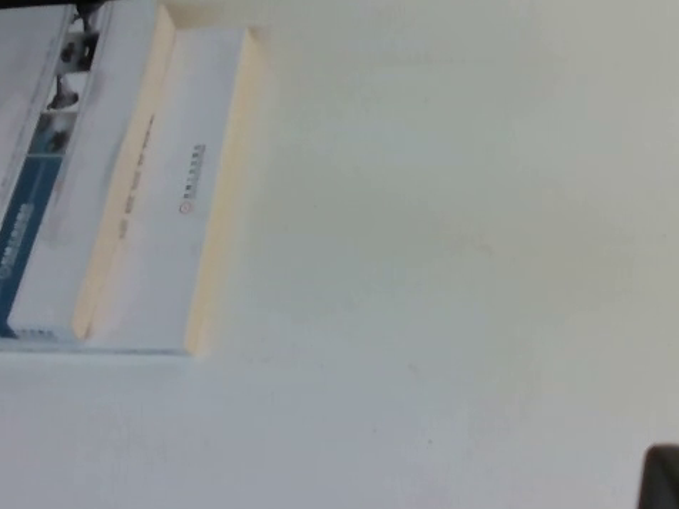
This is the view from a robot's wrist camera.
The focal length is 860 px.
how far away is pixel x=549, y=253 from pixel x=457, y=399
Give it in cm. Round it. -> The 3D distance between pixel x=457, y=399 and pixel x=549, y=253 comes to 8 cm.
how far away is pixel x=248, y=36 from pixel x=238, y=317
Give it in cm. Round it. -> The 3D distance between pixel x=238, y=317 and pixel x=248, y=36 comes to 17 cm.
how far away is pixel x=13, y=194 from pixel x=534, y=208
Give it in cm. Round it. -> The 3D distance between pixel x=534, y=208 and pixel x=13, y=194 comes to 25 cm.
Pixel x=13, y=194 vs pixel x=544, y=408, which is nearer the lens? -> Out of pixel x=13, y=194 and pixel x=544, y=408, closest to the camera is pixel x=544, y=408.
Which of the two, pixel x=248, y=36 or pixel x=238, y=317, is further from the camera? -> From the camera's viewpoint, the farther of pixel x=248, y=36 and pixel x=238, y=317 is pixel x=248, y=36.
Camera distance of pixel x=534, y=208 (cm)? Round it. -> Pixel x=534, y=208 lies at roughly 40 cm from the camera.
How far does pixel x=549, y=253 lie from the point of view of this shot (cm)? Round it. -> In this image, the depth of pixel x=549, y=253 is roughly 39 cm.
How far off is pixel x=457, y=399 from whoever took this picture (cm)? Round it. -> From the viewpoint of this photo, pixel x=457, y=399 is 37 cm away.
